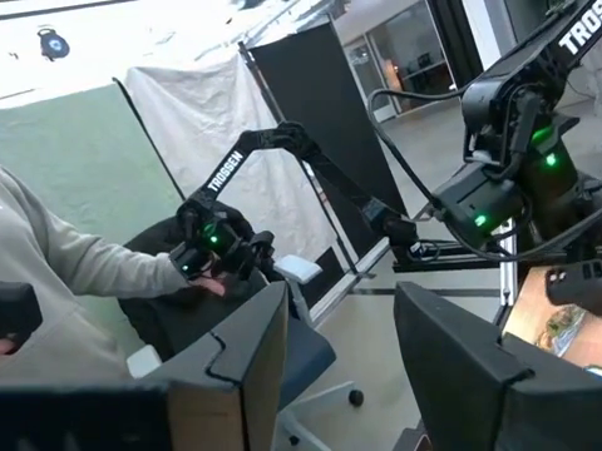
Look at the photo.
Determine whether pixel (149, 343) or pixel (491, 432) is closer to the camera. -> pixel (491, 432)
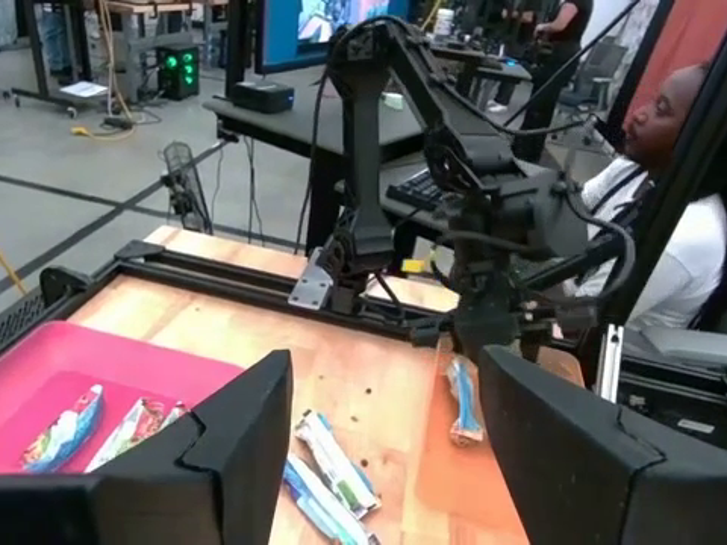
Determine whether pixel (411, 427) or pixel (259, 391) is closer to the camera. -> pixel (259, 391)
